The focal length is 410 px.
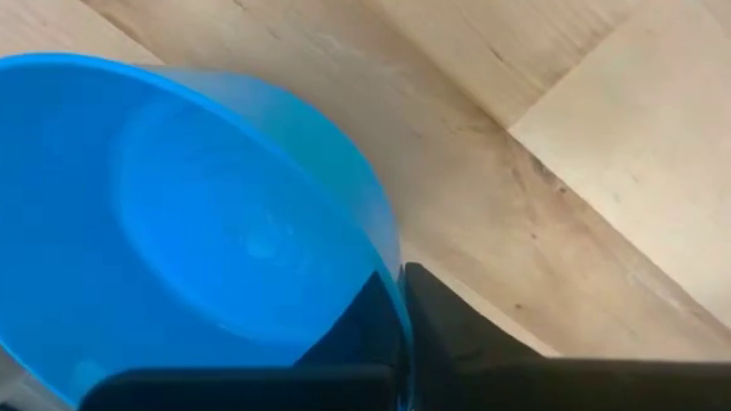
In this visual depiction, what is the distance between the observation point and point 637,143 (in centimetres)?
11.2

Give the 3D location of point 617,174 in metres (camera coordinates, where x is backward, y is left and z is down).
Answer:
(-0.118, -0.073, -0.009)

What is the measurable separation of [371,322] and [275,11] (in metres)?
0.084

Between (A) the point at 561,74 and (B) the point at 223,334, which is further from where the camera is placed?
(B) the point at 223,334

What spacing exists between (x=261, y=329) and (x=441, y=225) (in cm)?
7.6

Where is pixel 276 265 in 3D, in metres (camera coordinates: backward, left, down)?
(-0.143, 0.032, 0.021)

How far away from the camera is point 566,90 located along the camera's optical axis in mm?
108

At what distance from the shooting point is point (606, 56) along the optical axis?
0.336 ft

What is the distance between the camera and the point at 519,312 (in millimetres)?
150

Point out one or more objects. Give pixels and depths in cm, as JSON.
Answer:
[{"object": "blue bowl", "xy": [176, 222], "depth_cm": 14.0}]

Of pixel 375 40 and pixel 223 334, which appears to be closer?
pixel 375 40

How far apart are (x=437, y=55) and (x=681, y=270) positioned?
0.106m

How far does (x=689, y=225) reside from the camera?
12.3cm

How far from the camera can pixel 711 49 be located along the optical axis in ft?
0.324

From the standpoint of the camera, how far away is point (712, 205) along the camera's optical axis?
0.389 ft

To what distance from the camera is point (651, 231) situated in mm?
126

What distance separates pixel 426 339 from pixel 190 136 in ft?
0.308

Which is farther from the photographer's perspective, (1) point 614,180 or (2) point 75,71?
(1) point 614,180
